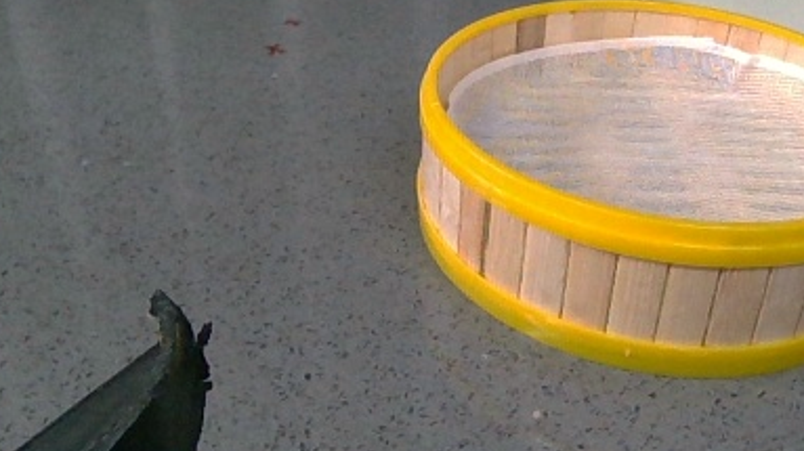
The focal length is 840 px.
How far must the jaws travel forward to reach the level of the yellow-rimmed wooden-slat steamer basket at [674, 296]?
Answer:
It's 16.1 centimeters.
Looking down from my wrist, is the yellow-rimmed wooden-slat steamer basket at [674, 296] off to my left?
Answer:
no
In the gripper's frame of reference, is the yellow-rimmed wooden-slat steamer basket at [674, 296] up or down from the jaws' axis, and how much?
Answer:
Go 11.4 centimeters down.
